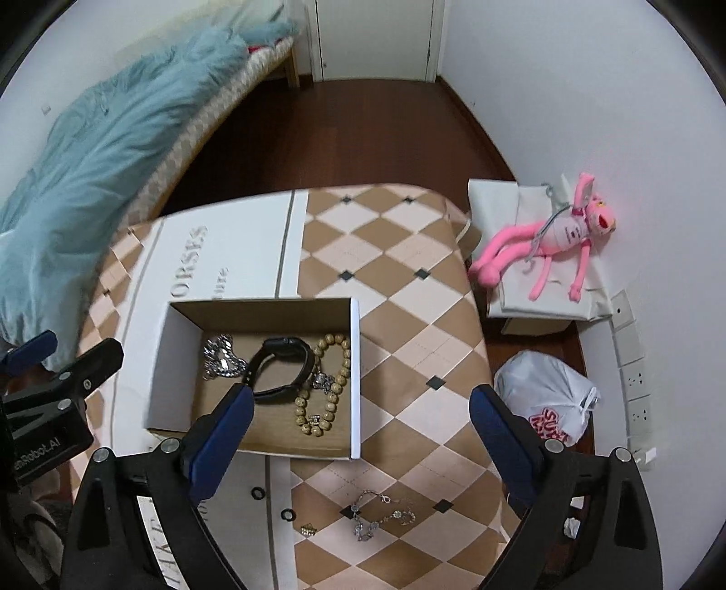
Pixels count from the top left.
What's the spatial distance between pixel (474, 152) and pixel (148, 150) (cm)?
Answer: about 132.0 cm
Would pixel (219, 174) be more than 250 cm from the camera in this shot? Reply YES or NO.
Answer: NO
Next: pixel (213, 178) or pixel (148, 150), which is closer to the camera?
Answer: pixel (148, 150)
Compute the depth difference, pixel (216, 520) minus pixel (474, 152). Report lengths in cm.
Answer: about -94.4 cm
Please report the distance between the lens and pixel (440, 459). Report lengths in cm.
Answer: about 21.7 cm
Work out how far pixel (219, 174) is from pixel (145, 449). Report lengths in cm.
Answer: about 122.3 cm
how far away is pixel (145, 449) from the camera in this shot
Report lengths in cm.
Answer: about 21.3 cm
